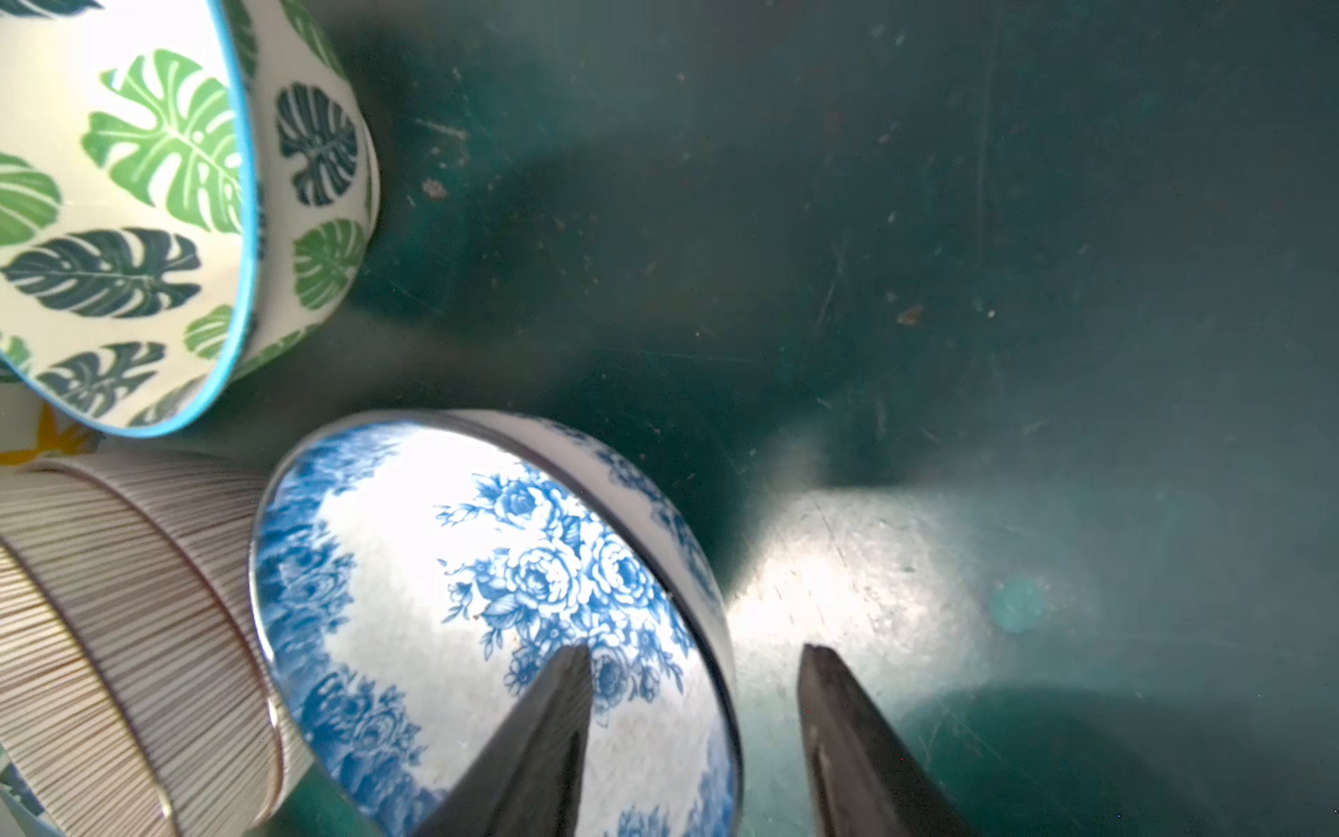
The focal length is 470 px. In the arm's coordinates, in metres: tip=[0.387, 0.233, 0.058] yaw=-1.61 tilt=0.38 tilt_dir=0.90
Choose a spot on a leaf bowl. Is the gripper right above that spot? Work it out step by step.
Leaf bowl: pixel (188, 187)
Going straight down, the gripper lands at: (726, 560)
Offset right in the picture ≈ -0.159 m
Offset up in the picture ≈ 0.096 m
Picture right, in the arm's axes = (cos(yaw), sin(yaw)) = (cos(-1.61), sin(-1.61)) = (-0.039, -0.999)
Picture up, in the arm's axes = (-sin(yaw), cos(yaw)) = (0.999, -0.039)
Move = offset right * picture right + offset up * picture up = -0.159 * (-0.039, -0.999) + 0.096 * (0.999, -0.039) = (0.102, 0.155) m
Target = tip + move = (0.387, 0.233) + (0.102, 0.155) = (0.489, 0.388) m
Length of the move = sqrt(0.102^2 + 0.155^2) = 0.186 m
Lined up (within 0.02 m)? 0.186 >= 0.02, so no
